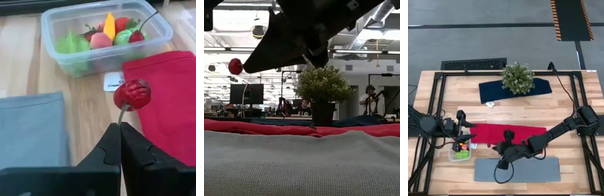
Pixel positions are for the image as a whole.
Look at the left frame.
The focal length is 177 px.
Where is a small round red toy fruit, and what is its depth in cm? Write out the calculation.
Position in the image: (132, 94)
Edges: (116, 106), (148, 84)
Size in the image = √((148 - 116)² + (106 - 84)²) = 39 px
True size ≈ 2.6 cm
Distance = focal length · true size / size in the image = 177 · 2.6 / 39 = 11.8 cm
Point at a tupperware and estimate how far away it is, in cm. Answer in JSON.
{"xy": [104, 35], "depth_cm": 24.1}
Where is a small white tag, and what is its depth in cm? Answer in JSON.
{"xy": [113, 80], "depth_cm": 25.2}
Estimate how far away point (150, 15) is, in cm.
29.5
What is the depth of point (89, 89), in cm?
24.4
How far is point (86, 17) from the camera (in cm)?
29.4
